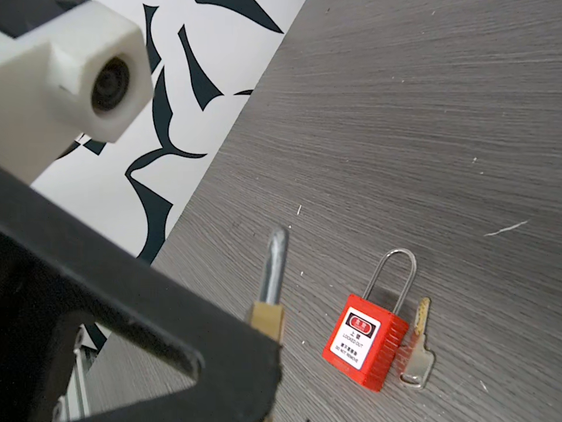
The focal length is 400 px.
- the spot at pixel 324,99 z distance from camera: 45.3 centimetres
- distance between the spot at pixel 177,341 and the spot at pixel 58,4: 11.1 centimetres
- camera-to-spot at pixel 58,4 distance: 12.4 centimetres
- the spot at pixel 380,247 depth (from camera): 30.0 centimetres
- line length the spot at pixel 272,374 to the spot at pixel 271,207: 35.1 centimetres
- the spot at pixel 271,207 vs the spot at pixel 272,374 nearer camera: The spot at pixel 272,374
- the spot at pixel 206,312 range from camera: 7.8 centimetres
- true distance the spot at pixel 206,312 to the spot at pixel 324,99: 40.3 centimetres
